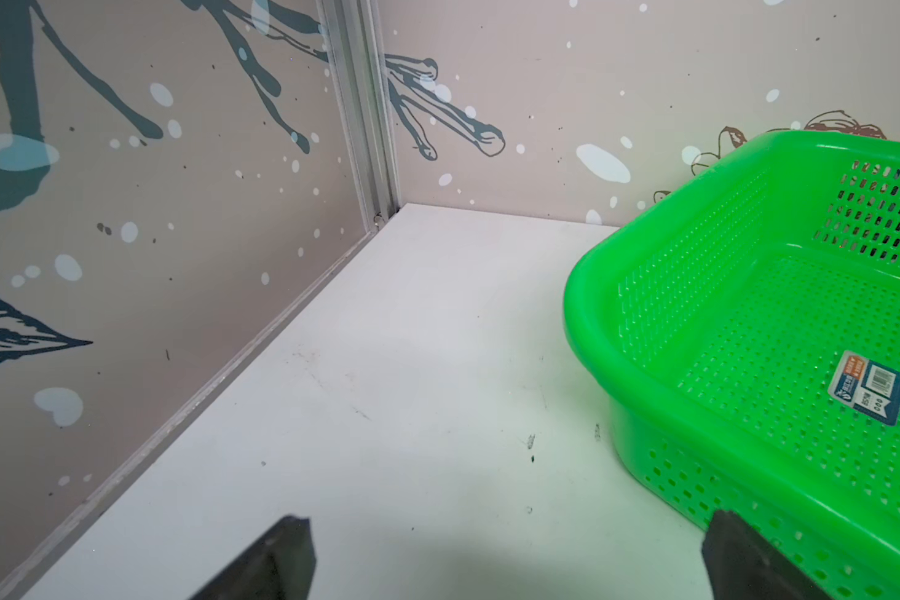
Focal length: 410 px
Input: Is the sticker seen at (x=867, y=387) right of the gripper or left of it? Return JSON.
Output: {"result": "right"}
Input: Estimate the distance between the camera and the sticker seen at (x=867, y=387). Answer in cm. Return JSON.
Output: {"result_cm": 26.2}
